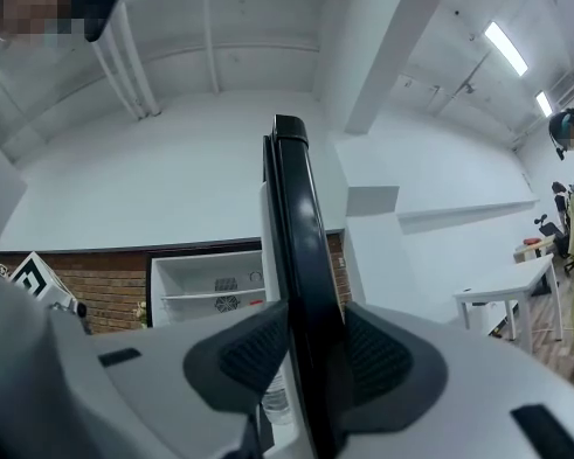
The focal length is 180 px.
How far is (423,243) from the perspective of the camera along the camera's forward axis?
129.1 centimetres

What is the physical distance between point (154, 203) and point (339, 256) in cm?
142.3

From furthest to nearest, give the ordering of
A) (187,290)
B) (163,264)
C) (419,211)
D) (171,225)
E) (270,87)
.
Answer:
(270,87)
(419,211)
(171,225)
(187,290)
(163,264)

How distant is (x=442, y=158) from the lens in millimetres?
1593

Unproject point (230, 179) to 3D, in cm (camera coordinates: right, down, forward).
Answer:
(-42.4, -36.7, 128.2)

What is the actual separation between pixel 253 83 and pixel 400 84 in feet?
6.154

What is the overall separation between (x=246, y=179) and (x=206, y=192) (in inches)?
11.92

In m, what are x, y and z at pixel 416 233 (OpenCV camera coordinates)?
(1.147, 0.048, 1.319)

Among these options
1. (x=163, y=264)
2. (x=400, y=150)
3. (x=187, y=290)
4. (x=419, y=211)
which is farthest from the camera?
(x=400, y=150)

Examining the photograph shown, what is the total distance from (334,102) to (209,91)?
57.13 inches

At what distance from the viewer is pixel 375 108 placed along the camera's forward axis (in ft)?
3.337

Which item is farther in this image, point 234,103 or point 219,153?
point 234,103

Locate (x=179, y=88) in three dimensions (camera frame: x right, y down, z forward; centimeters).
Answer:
(-130.2, -156.5, 156.3)

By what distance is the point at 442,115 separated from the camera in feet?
6.227

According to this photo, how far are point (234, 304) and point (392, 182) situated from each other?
1215 mm

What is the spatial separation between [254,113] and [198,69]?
34.33 inches

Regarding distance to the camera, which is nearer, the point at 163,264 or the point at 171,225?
the point at 163,264

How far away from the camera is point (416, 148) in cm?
159.5

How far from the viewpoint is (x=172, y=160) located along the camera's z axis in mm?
1312

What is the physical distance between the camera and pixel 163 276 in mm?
545

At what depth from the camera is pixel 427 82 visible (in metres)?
1.441

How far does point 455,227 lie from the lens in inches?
53.85

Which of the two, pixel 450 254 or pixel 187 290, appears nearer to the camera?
pixel 187 290
